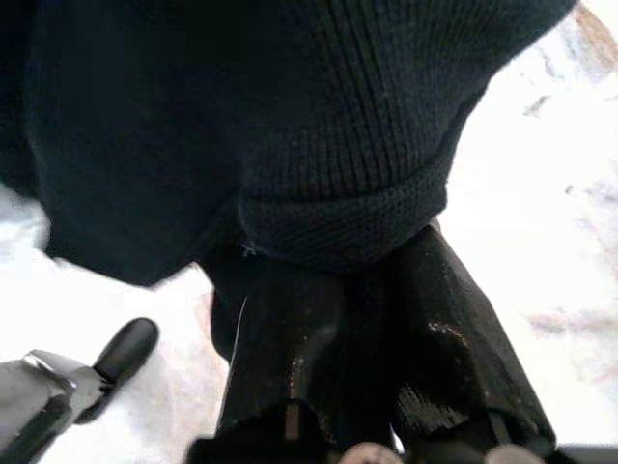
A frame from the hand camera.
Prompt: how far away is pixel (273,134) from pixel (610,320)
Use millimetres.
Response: 1088 millimetres.

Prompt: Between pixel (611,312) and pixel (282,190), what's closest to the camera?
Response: Pixel (282,190).

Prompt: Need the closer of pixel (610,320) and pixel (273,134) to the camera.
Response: Pixel (273,134).

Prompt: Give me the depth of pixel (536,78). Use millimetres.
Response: 959 millimetres.

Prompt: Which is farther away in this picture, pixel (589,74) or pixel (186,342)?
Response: Pixel (589,74).

